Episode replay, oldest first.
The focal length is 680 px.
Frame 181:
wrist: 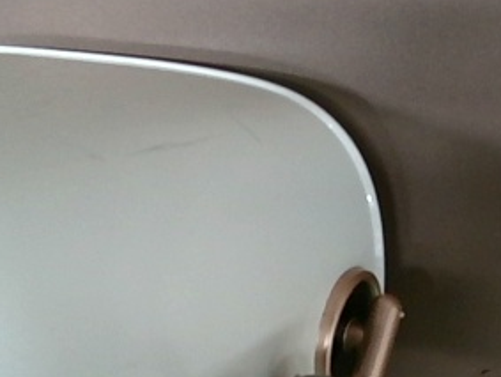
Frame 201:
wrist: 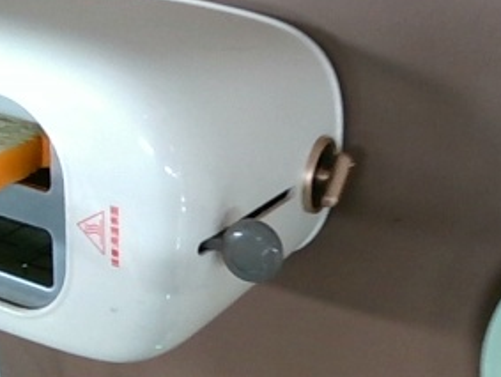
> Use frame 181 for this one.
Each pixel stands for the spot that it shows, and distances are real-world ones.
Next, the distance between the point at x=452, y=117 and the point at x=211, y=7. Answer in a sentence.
That's roughly 0.093 m.
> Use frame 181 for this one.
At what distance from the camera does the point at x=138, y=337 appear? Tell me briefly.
Approximately 0.131 m.
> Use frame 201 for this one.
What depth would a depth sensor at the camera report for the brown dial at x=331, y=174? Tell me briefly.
Looks like 0.334 m.
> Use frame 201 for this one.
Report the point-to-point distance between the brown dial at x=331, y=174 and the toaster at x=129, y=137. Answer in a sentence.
I get 0.124 m.
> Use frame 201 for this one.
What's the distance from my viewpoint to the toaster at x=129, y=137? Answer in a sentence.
It's about 0.240 m away.
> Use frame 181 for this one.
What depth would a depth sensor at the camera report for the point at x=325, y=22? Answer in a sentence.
I'd estimate 0.221 m.
